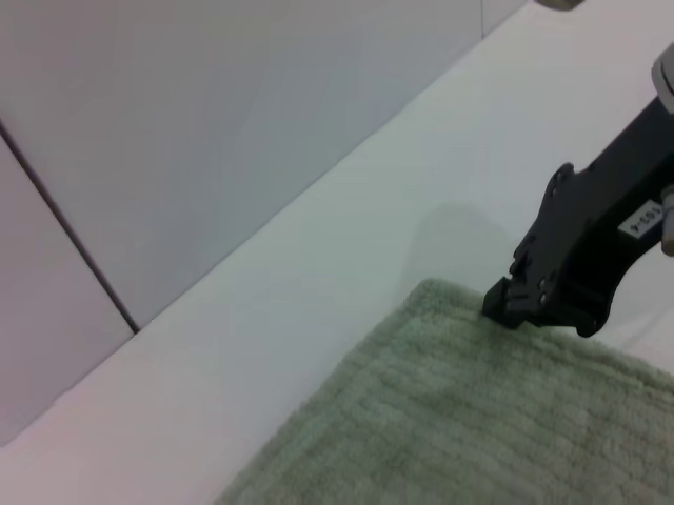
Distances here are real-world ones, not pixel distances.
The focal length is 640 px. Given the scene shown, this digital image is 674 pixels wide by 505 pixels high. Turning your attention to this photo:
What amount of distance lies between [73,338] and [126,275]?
1.82 inches

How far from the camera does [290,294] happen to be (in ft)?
1.32

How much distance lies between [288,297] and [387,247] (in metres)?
0.07

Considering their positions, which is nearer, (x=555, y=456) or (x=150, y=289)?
(x=555, y=456)

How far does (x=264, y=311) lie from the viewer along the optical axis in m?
0.40

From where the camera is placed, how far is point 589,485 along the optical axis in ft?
0.90

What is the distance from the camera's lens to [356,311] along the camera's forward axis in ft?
1.24

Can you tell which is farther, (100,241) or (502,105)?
(502,105)

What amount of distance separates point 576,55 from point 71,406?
1.487 ft

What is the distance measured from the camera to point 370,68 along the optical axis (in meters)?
0.47

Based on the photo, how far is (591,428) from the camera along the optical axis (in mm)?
294

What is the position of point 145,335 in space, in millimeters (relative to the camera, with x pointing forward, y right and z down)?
(404, -115, 50)

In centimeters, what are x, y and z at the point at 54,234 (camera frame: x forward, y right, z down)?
(33.7, -14.4, -1.1)

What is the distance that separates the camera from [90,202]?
0.34 meters

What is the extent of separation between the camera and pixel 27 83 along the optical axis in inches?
11.67

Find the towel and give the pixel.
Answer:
[452,420]

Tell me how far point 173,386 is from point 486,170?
251mm

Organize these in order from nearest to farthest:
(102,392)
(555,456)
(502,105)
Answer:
(555,456), (102,392), (502,105)
